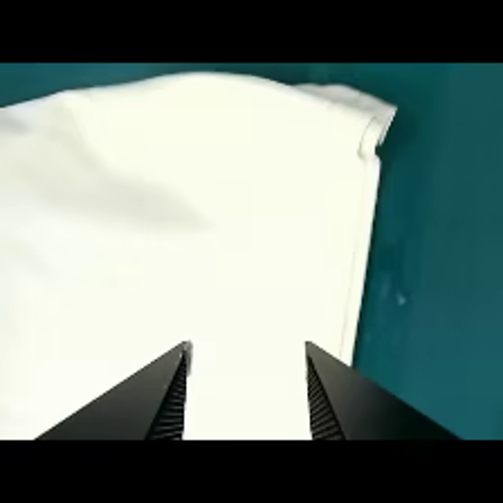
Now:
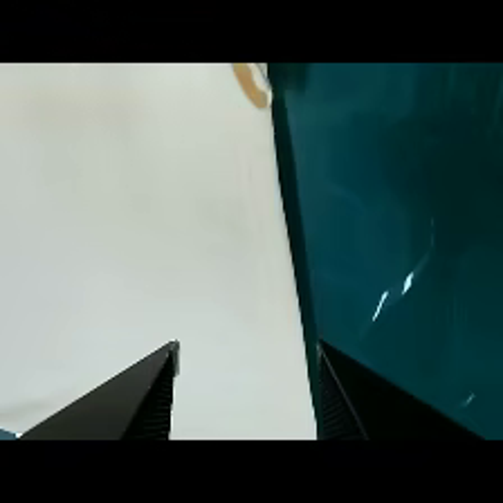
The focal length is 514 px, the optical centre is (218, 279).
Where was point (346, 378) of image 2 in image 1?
on the gripper
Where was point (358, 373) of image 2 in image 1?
on the gripper
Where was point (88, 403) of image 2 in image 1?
on the gripper
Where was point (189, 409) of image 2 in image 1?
out of view
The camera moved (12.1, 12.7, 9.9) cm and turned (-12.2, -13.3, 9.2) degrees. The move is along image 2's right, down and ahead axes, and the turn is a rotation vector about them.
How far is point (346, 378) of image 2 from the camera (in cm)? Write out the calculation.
In image 1: it moves with the camera, so can't triangulate
Estimated depth ≈ 14.9 cm
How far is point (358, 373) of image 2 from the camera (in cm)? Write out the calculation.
In image 1: it moves with the camera, so can't triangulate
Estimated depth ≈ 14.4 cm
